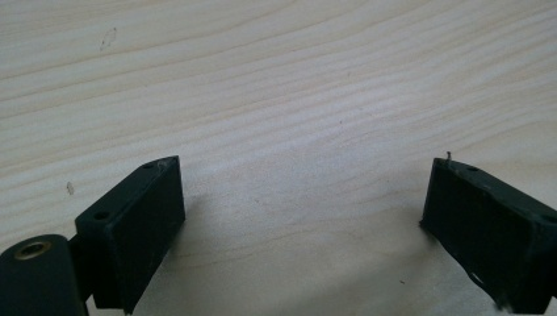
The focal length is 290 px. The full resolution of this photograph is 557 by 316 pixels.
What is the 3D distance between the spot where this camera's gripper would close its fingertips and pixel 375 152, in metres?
0.031

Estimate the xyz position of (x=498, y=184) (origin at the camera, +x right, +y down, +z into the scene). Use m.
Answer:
(0.053, 0.006, 0.068)

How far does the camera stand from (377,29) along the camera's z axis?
150 mm

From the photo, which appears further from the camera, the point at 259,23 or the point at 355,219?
the point at 259,23

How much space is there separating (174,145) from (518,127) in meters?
0.146

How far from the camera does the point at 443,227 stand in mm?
80

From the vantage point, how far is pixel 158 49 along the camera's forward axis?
145 millimetres

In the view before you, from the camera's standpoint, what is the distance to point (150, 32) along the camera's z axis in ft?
0.494

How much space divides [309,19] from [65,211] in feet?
0.473

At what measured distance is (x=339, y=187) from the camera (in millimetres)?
109

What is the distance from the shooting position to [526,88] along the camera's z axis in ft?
0.428

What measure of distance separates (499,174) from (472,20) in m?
0.093

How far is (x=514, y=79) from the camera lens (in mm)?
133

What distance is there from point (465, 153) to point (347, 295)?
0.245 feet

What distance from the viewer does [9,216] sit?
10.5 cm

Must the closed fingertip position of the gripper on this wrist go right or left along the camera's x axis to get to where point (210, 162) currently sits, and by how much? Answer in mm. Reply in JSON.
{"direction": "left", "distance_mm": 37}

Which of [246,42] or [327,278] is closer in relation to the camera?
[327,278]

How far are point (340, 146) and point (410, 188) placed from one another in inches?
1.22

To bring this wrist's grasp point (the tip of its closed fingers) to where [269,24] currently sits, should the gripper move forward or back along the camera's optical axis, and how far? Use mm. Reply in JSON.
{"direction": "forward", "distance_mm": 39}

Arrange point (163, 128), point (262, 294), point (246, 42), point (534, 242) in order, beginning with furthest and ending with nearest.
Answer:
point (246, 42), point (163, 128), point (262, 294), point (534, 242)

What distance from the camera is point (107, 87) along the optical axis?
133mm

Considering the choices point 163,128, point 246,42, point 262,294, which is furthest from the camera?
point 246,42

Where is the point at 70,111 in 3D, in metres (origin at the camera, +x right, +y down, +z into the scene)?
(-0.094, -0.021, 0.127)

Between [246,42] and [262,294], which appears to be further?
[246,42]

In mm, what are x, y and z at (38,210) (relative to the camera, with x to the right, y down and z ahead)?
(-90, 19, 106)

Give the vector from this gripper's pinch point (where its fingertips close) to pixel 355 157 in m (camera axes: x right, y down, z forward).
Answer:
(0.021, -0.008, 0.002)

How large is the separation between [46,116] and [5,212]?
0.143 ft
